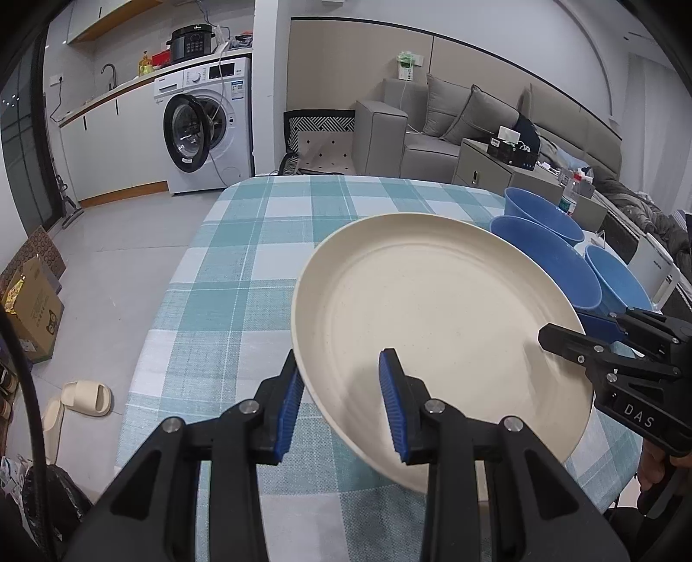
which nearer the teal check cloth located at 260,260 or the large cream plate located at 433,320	large cream plate
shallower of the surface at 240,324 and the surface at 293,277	surface at 240,324
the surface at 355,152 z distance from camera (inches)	66.3
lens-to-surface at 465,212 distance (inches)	18.8
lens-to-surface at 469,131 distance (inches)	51.7
